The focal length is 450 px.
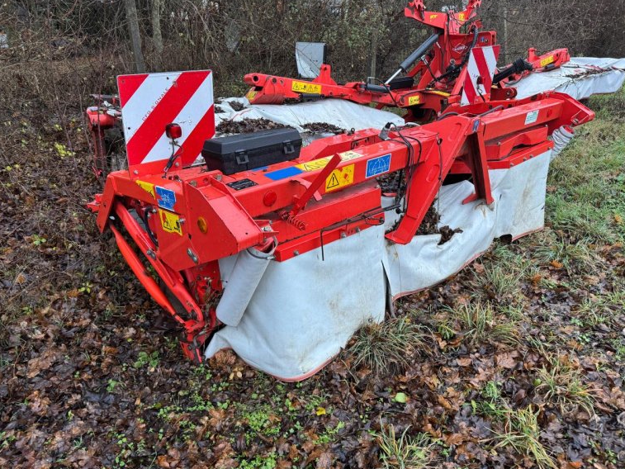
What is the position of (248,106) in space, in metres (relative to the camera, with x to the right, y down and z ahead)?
(-0.88, -1.77, 6.21)

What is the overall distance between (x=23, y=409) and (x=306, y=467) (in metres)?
1.60

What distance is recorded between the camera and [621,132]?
7.35 meters

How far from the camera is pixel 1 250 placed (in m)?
3.55

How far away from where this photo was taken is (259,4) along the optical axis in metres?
8.62

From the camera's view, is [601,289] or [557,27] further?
[557,27]

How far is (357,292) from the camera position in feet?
9.31

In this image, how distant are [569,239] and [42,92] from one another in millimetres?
6367

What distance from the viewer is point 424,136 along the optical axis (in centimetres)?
309

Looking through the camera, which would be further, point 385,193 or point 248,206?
point 385,193

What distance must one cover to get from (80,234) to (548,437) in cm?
366

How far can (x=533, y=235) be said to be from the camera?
4405 mm

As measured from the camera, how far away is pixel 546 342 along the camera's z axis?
312cm

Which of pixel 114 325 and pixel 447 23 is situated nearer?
pixel 114 325

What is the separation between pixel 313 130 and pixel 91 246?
3.37 m

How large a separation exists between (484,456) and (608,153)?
5.60 metres

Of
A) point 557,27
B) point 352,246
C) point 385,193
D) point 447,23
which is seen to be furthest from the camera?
point 557,27

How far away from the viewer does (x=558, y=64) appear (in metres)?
7.77

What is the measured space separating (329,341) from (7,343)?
204cm

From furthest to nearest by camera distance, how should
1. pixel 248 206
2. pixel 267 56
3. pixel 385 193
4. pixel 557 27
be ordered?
pixel 557 27
pixel 267 56
pixel 385 193
pixel 248 206

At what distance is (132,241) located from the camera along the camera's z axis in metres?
3.40

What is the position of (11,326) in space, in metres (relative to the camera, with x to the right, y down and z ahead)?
(-1.96, 0.60, 2.93)

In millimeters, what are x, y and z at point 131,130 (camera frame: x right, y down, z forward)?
(-1006, -582, 2499)
